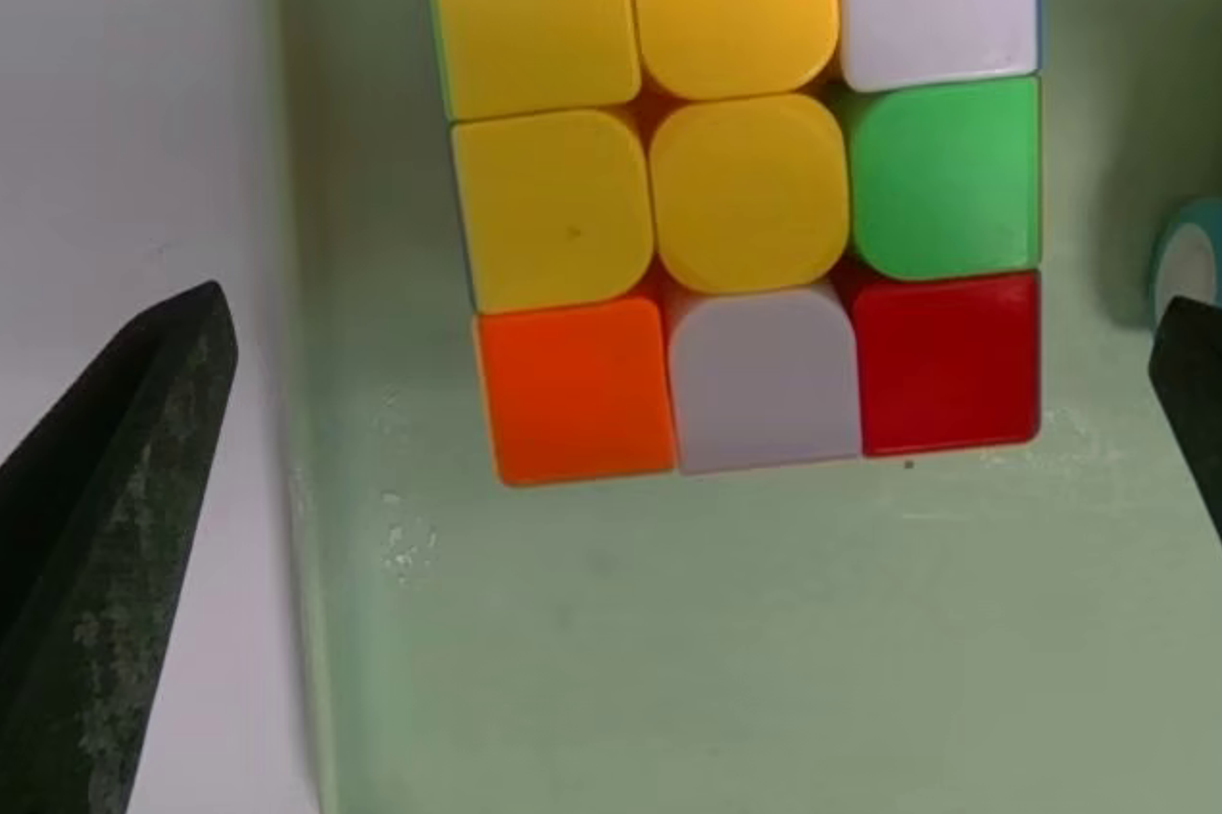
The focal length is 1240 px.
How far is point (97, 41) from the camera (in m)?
0.171
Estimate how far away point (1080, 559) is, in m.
0.189
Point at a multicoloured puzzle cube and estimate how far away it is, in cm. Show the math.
Location: (744, 56)
Opposite edges: (460, 199), (1039, 155)
Apparent size = √((1039 - 460)² + (199 - 155)²) = 581 px
Actual size ≈ 5.5 cm
Depth = focal length · actual size / apparent size = 1240 · 5.5 / 581 = 11.7 cm
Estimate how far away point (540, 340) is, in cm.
12.1
